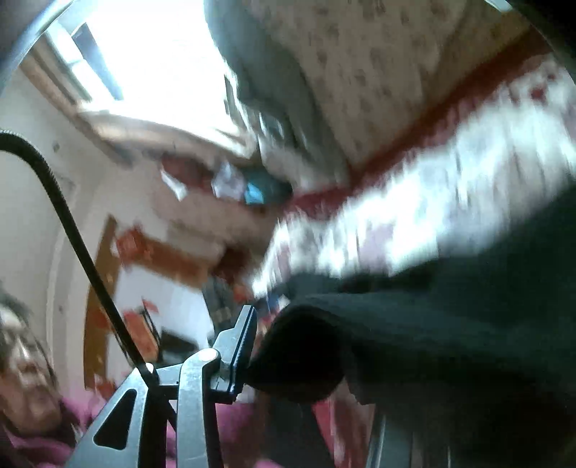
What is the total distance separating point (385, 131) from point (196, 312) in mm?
2224

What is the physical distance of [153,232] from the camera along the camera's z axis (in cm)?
204.6

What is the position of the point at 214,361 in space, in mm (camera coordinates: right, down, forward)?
(-30, 42, 77)

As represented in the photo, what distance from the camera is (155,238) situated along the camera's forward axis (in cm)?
205.0

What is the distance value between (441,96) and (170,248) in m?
2.386

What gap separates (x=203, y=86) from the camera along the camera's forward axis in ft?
3.424

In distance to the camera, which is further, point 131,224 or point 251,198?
point 131,224

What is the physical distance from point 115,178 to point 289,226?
2646 millimetres

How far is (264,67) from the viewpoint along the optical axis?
40.2cm

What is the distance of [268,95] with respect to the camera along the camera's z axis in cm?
48.6

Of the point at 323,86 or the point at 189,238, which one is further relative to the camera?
the point at 189,238

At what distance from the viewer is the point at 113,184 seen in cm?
200.5

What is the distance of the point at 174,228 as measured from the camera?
6.734 feet

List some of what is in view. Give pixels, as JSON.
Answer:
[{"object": "pants", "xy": [414, 342]}, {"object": "bright window", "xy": [144, 54]}, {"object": "black cable", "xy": [72, 234]}]

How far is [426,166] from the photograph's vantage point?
0.215 meters

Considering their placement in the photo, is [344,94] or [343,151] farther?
[343,151]

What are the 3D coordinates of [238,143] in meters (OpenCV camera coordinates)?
(-0.269, -0.578, 1.029)

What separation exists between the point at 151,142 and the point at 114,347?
223.2cm
